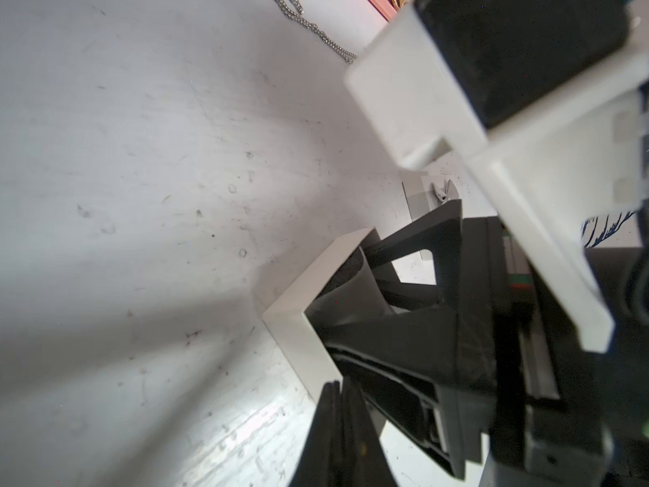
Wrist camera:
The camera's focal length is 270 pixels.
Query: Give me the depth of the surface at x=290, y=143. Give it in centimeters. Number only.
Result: 16.2
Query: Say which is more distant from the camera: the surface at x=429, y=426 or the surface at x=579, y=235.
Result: surface at x=429, y=426
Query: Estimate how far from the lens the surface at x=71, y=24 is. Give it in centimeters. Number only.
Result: 9.9
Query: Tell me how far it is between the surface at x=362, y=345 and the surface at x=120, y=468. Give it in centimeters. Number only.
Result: 8.2
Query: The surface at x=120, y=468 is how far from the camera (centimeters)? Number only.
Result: 8.9
